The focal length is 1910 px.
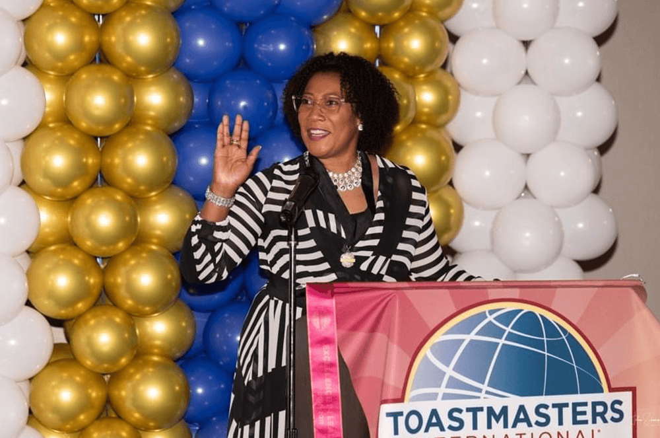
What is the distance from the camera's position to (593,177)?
8211 mm

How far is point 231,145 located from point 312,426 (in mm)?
1347

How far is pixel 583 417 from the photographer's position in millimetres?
4590

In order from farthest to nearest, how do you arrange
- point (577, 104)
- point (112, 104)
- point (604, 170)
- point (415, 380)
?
point (604, 170)
point (577, 104)
point (112, 104)
point (415, 380)

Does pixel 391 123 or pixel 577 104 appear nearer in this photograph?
pixel 391 123

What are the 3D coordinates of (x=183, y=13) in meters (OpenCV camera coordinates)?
(-0.58, -0.81, 7.53)

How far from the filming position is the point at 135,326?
733 cm

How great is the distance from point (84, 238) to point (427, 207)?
143cm

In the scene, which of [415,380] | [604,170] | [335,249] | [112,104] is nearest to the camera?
[415,380]

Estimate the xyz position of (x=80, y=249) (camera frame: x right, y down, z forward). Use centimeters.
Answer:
(-93, 11, 710)

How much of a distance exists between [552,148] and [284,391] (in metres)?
2.97

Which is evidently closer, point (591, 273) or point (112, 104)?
point (112, 104)

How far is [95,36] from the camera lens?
23.2 feet

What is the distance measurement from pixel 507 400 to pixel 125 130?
3.06 metres

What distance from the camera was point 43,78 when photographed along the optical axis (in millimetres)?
7094

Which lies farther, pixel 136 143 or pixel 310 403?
pixel 136 143

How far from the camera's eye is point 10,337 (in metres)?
6.74

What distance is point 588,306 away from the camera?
15.4ft

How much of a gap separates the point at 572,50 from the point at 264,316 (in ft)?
9.08

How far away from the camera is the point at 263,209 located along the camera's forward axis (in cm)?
580

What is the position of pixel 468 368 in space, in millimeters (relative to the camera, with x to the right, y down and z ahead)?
(321, 346, 4437)

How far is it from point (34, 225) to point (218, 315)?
1.05 meters

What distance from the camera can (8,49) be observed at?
664cm
